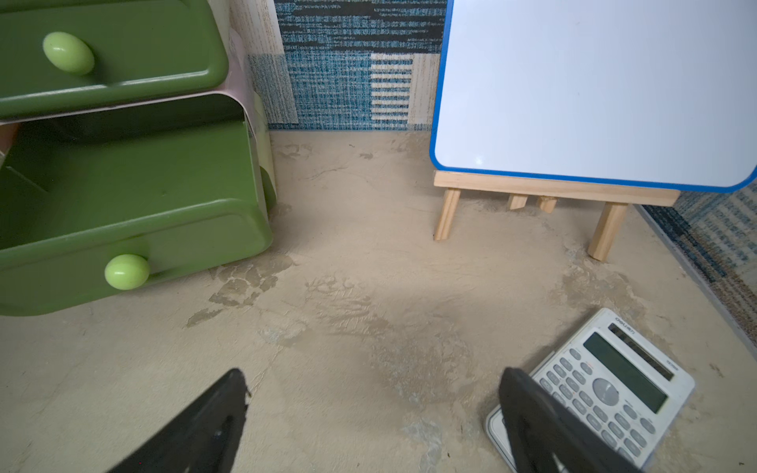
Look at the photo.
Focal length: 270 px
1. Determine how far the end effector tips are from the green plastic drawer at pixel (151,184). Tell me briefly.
It's 0.308 metres.
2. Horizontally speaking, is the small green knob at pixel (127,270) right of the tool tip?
No.
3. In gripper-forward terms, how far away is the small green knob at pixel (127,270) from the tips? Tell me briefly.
0.095 metres.
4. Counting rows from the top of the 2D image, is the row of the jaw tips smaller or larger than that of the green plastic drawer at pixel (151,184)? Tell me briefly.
The row number is larger for the jaw tips.
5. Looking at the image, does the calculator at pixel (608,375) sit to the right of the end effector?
Yes.
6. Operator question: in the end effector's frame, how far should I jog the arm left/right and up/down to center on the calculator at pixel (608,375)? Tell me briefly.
Shift 0.198 metres right and 0.114 metres down.
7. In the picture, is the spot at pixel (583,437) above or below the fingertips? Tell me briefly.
The spot at pixel (583,437) appears below the fingertips in the picture.
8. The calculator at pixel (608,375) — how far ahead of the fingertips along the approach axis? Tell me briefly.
0.091 metres ahead.
